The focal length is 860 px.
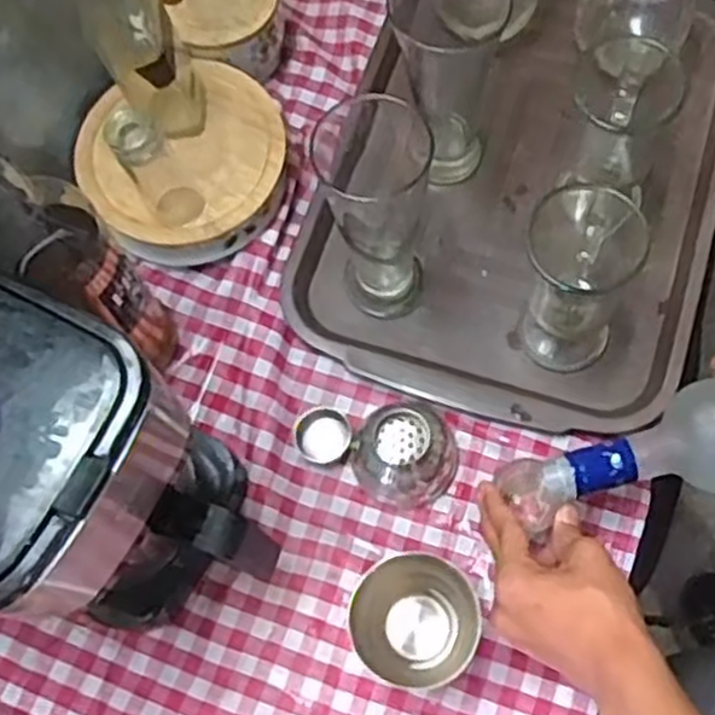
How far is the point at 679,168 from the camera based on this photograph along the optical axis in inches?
26.02

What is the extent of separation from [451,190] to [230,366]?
22.0 cm

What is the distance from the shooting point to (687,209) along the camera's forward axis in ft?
2.164

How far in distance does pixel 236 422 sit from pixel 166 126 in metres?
0.218

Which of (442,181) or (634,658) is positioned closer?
(634,658)

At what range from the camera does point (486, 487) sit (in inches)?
21.36

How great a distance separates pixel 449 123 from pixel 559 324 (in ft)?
0.671

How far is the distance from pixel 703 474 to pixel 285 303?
31.8cm

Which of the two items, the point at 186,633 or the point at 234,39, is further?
the point at 234,39

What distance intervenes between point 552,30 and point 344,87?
181mm

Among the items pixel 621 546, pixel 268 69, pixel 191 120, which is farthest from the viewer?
pixel 268 69

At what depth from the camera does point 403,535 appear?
60.2 cm

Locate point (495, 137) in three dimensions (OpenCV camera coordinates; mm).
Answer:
(113, -180, 695)

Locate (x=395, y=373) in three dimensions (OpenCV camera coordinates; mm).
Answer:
(28, 12, 625)

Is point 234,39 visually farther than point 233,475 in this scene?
Yes

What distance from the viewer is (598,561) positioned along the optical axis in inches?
18.97

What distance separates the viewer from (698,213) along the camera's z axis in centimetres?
66.4

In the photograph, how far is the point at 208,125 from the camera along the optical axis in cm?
66.1

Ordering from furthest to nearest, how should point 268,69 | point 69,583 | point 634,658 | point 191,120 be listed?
point 268,69 → point 191,120 → point 69,583 → point 634,658

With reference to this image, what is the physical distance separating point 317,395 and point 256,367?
4.8 centimetres

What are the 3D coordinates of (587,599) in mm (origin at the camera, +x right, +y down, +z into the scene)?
(126, 133, 464)

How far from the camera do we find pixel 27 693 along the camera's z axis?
0.586m

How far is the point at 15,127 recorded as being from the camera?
2.010 ft
